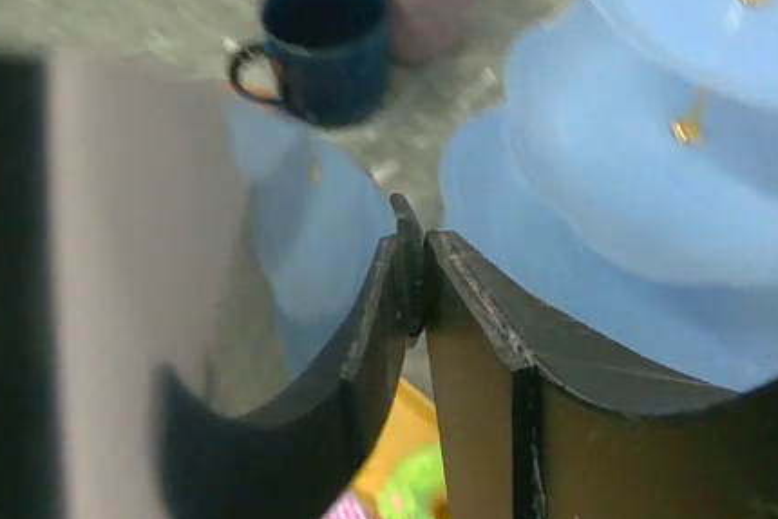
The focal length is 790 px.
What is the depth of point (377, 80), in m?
0.554
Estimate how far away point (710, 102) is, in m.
0.423
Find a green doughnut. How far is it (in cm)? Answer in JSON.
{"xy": [411, 500], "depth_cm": 38.3}
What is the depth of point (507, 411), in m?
0.077
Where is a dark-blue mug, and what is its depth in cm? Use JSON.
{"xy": [321, 11], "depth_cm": 58.3}
